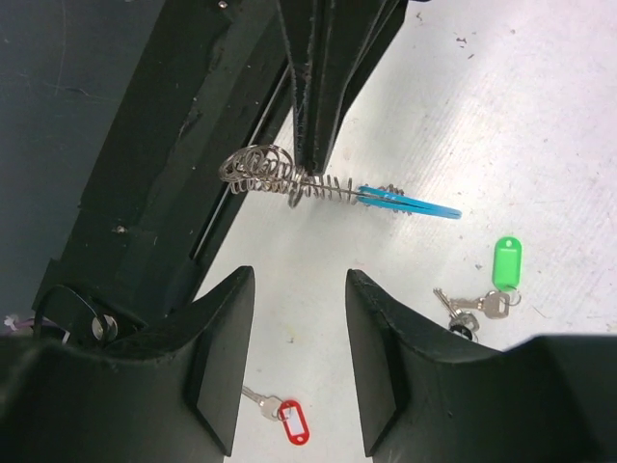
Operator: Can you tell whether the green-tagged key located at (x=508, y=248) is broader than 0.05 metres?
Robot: no
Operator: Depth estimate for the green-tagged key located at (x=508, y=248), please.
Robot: 34 centimetres
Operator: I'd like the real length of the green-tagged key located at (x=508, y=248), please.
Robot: 5 centimetres
